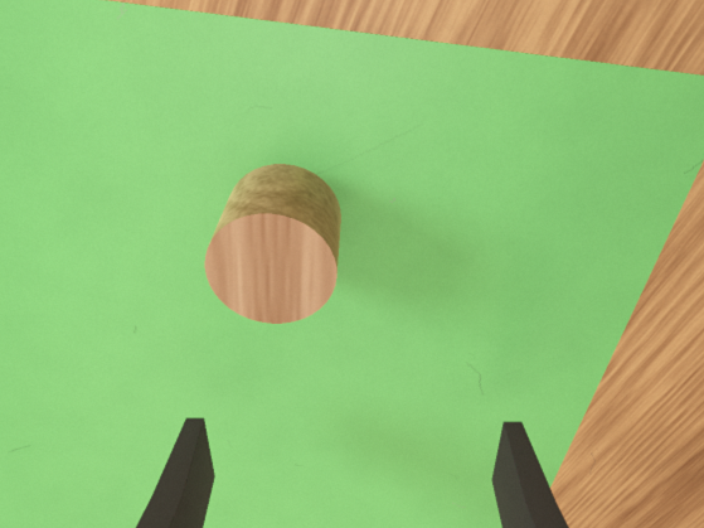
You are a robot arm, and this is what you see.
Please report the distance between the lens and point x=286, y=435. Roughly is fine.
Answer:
Roughly 7 inches.
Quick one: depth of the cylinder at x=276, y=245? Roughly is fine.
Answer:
Roughly 4 inches.
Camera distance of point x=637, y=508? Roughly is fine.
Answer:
Roughly 7 inches.
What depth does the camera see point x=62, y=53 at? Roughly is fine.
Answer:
Roughly 4 inches.
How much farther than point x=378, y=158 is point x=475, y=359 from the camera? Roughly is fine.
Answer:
Roughly 1 inch.
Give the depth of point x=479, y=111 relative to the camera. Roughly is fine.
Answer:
Roughly 5 inches.
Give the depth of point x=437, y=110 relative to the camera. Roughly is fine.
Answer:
Roughly 5 inches.
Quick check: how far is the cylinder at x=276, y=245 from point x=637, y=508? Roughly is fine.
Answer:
Roughly 6 inches.
